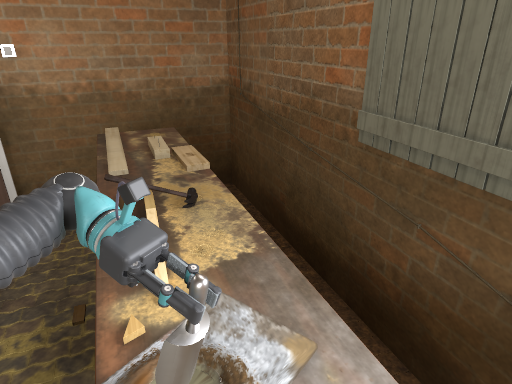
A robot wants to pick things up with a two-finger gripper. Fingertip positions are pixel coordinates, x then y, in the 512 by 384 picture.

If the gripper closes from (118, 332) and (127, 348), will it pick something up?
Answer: Yes

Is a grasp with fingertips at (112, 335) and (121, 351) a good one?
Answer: No

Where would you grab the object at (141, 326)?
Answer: [[116, 331], [157, 328]]

